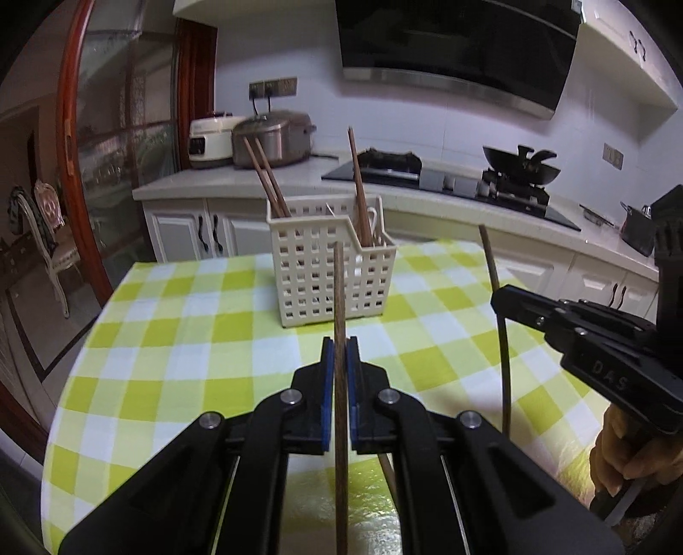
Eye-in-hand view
**Question:** What depth does the camera see pixel (x=483, y=166) at in centimetres? Tell me briefly.
**Answer:** 97.2 cm from the camera.

**Question:** Pixel (x=202, y=276) — depth in centimetres? Tell me briefly.
**Answer:** 43.1 cm, roughly.

**Question:** Tell which is farther away: pixel (x=406, y=123) or pixel (x=250, y=439). Answer in a sentence.
**Answer:** I think pixel (x=406, y=123).

